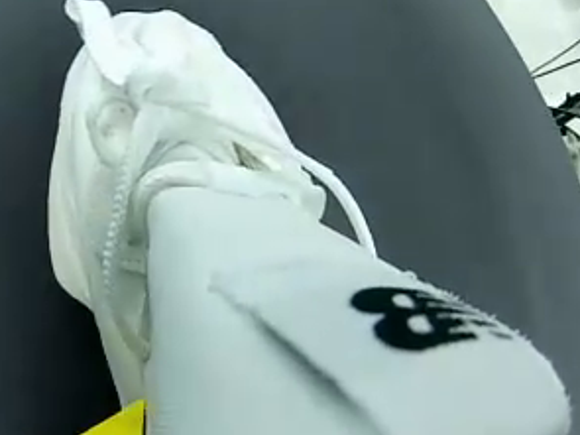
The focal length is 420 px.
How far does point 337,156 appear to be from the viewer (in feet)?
0.751

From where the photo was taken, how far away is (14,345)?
0.146m

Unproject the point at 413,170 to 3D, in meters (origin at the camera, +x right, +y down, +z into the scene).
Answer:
(0.077, -0.029, 0.246)

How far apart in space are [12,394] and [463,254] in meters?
0.255

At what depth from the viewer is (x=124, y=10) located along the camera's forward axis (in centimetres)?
21.6

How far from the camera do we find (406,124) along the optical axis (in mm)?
255

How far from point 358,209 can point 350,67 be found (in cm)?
9.8

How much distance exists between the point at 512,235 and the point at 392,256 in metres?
0.112

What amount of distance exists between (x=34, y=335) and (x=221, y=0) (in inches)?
8.82

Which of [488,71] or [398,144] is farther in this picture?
[488,71]

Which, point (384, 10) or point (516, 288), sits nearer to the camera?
point (516, 288)

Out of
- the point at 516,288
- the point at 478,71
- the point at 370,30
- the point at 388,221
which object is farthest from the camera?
the point at 478,71

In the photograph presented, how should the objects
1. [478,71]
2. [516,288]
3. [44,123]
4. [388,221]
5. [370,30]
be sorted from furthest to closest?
[478,71], [370,30], [516,288], [388,221], [44,123]

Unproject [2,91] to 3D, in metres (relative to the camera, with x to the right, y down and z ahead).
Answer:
(-0.148, -0.072, 0.177)

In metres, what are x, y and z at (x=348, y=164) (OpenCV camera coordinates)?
(0.034, -0.029, 0.230)

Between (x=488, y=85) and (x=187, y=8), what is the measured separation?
9.45 inches

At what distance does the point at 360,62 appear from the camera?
0.851 feet

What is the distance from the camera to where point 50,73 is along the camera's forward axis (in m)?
0.189

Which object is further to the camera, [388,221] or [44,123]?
[388,221]

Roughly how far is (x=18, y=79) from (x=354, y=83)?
19.8cm

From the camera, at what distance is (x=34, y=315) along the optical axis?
153 mm

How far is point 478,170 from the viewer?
10.56 inches

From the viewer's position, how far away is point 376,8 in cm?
28.6
